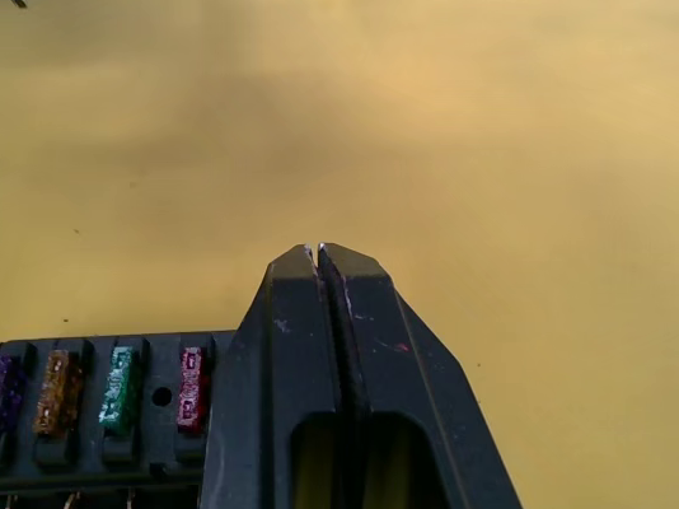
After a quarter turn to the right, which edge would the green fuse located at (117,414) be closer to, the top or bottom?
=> Top
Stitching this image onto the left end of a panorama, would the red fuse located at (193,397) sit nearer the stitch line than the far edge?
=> No
